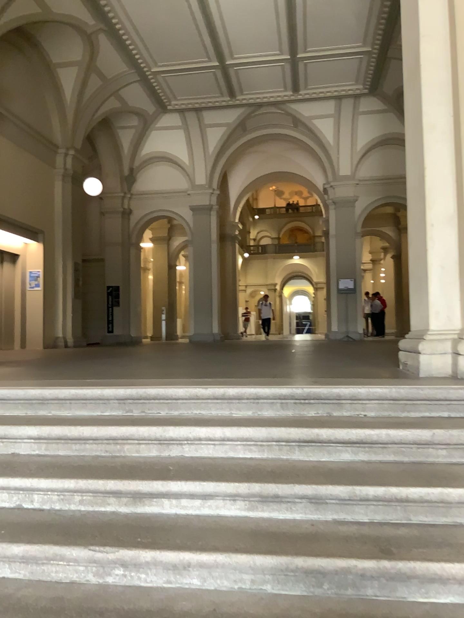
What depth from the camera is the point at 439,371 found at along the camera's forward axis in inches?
118

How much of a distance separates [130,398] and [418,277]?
1.88m

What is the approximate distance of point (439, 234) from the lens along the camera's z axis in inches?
125

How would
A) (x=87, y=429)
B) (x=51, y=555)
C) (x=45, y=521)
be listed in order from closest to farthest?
1. (x=51, y=555)
2. (x=45, y=521)
3. (x=87, y=429)

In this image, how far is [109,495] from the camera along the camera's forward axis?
2.12 m

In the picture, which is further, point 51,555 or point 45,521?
point 45,521

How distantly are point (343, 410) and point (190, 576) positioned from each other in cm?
110

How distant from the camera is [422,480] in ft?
6.76

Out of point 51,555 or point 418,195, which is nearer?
point 51,555

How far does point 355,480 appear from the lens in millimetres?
2082

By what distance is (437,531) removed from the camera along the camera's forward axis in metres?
1.87

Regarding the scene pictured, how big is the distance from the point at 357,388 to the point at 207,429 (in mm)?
774

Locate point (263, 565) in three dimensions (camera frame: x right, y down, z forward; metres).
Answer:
(0.11, 0.88, 1.74)

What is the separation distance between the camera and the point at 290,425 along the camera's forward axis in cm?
254

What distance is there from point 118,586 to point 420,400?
5.04 ft

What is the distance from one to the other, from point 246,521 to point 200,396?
88cm

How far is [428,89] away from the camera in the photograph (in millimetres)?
3254

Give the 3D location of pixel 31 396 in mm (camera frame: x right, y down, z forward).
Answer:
(-1053, 495, 2732)

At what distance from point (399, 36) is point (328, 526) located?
353 cm

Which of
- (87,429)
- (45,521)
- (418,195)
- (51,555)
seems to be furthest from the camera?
(418,195)

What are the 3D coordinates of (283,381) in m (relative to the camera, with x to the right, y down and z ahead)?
(0.29, 0.44, 2.90)

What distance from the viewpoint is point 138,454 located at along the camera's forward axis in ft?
7.66
